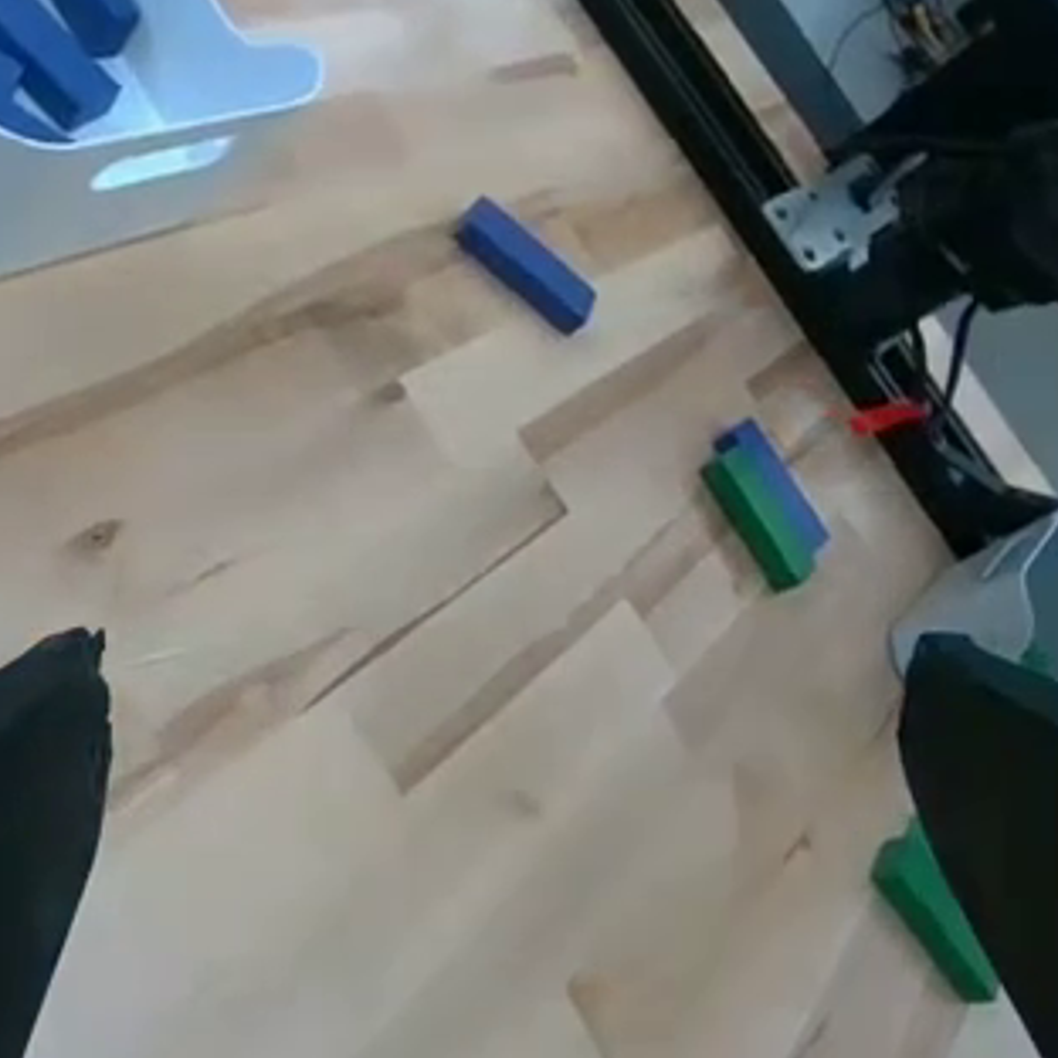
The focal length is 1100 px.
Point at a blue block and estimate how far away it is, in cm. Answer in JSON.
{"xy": [496, 242], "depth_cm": 51.2}
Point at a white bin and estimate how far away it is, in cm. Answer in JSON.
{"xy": [1, 205], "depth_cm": 32.3}
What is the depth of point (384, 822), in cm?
36.7
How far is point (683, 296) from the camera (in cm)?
61.0
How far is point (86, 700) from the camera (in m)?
0.10
